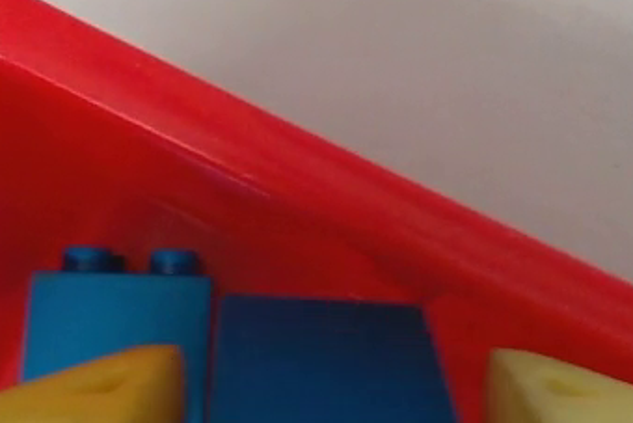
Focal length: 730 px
Left/right offset of the lighter blue brick located at 116,317 with respect to the end effector?
Options: right by 0.039 meters | left by 0.039 meters
=> left by 0.039 meters
Robot, how far are your fingertips from the dark blue brick located at 330,410, in meters?
=> 0.012 meters
Find the depth of the lighter blue brick located at 116,317.
Options: 0.228 meters | 0.129 meters | 0.401 meters
=> 0.129 meters
